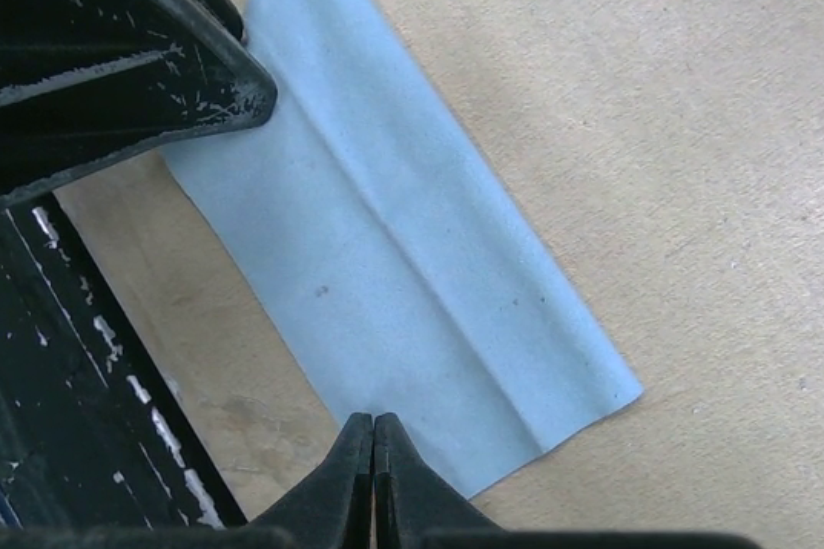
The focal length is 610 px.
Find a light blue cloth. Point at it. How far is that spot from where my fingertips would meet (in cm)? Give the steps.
Where the fingertips would meet: at (373, 426), depth ≈ 15.0 cm
Light blue cloth: at (404, 278), depth ≈ 15.2 cm
Ahead = object depth - fingertip depth = 15.2 - 15.0 = 0.2 cm
Right of the fingertips ≈ 0.8 cm
Down from the fingertips ≈ -3.7 cm
Total distance = √(ahead² + right² + down²) = √(0.2² + 0.8² + (-3.7)²) = 3.8 cm
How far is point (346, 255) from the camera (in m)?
0.155
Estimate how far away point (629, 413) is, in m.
0.140
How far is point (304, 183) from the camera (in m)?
0.157
